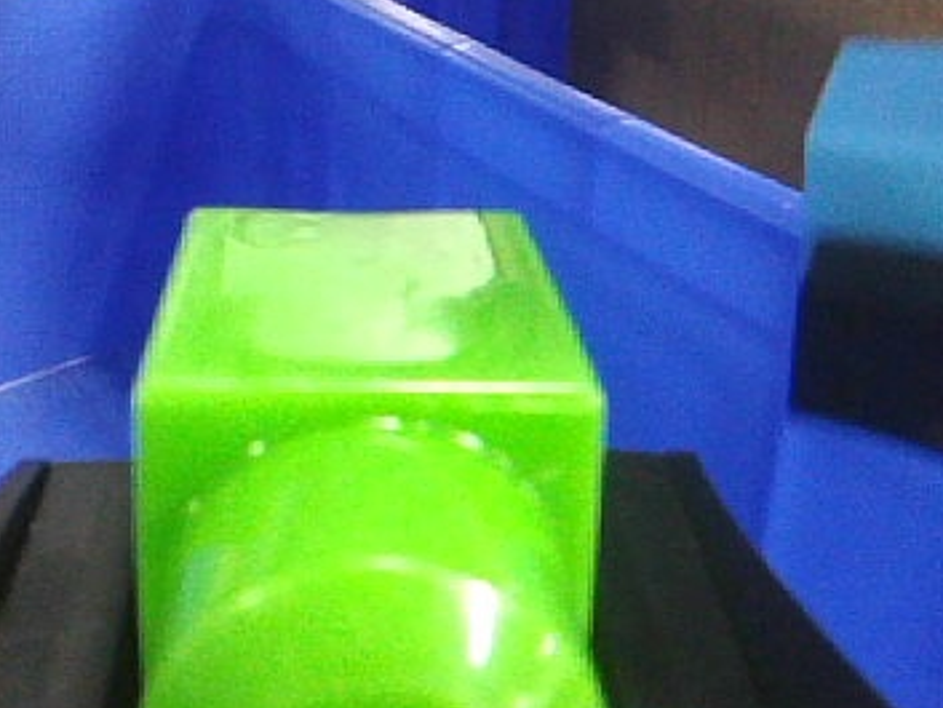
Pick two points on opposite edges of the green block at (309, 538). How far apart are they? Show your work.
Real size ≈ 3.1 cm
Edges: (137, 538), (597, 538)
Apparent size = 597 − 137 = 460 px
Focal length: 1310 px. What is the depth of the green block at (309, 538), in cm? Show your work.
Depth = focal length × real size ÷ apparent size = 1310 × 3.1 ÷ 460 = 8.8 cm
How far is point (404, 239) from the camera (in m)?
0.111
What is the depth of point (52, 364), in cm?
50.1
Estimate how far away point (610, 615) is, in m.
0.091
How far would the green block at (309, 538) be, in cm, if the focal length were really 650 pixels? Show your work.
Depth = focal length × real size ÷ apparent size = 650 × 3.1 ÷ 460 = 4.4 cm
